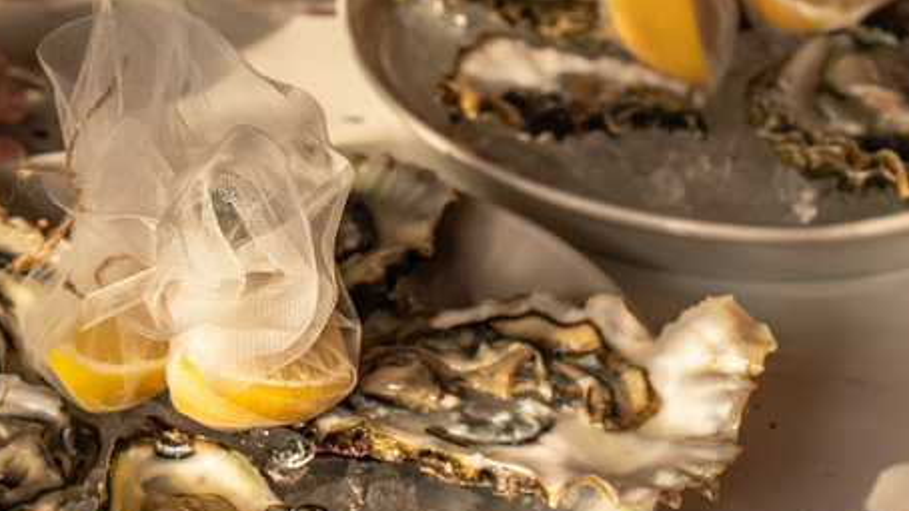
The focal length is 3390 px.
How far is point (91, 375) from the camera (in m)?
0.826
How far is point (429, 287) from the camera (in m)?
0.921
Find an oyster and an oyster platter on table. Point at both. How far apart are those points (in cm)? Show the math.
Oyster: at (557, 397), depth: about 82.8 cm
Oyster platter on table: at (221, 489), depth: about 81.2 cm
Offset in the image plane: about 8.4 cm
Depth offset = 82.8 - 81.2 = 1.6 cm
Distance = sqrt(offset in the image plane^2 + depth offset^2) = sqrt(8.4^2 + 1.6^2) = 8.6 cm
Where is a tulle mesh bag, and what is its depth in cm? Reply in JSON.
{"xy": [189, 227], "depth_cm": 80.6}
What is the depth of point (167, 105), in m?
0.825
